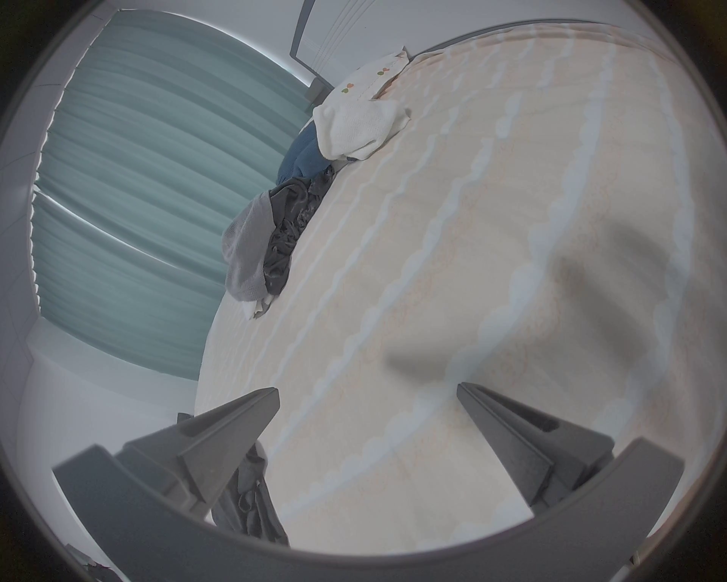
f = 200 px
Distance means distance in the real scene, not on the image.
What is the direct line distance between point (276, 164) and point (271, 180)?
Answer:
128 millimeters or so.
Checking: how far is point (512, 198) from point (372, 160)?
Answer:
242 millimeters
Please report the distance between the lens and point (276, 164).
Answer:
The depth is 1200 millimeters.
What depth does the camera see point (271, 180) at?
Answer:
About 1254 millimeters from the camera.
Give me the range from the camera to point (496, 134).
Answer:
Somewhere near 124 millimeters.
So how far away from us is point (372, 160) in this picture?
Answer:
276 millimeters from the camera.
